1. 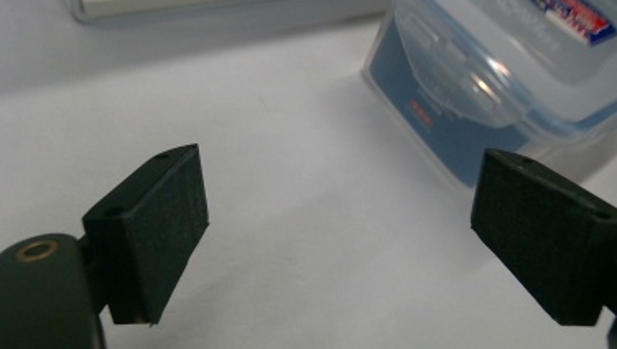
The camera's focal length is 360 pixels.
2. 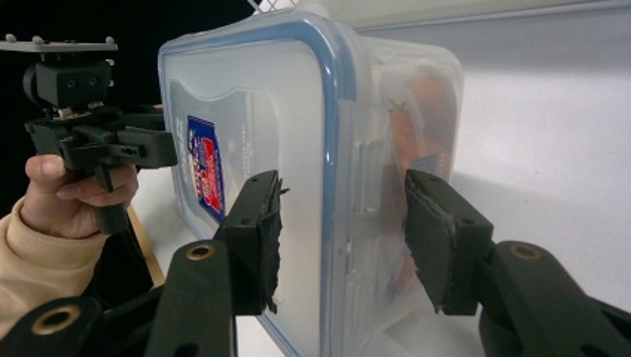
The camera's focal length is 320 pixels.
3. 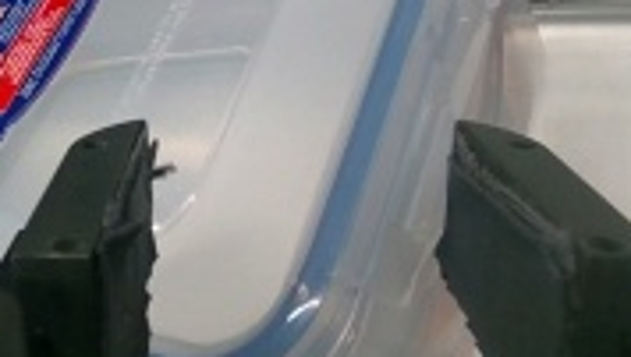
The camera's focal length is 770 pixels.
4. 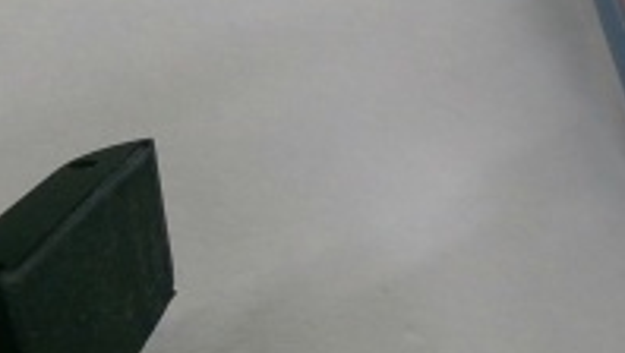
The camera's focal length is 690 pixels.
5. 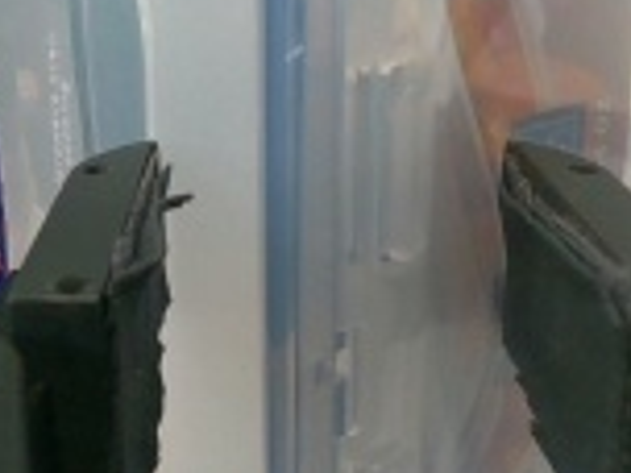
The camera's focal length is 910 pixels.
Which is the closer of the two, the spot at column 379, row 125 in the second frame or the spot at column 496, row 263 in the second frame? The spot at column 496, row 263 in the second frame
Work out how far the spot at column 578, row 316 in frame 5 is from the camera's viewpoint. 8.1 cm
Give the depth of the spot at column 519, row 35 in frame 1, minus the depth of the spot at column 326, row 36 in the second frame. 9.0 cm
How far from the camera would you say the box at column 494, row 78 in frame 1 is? 15.3 cm
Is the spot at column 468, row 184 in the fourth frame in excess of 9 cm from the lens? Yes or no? Yes
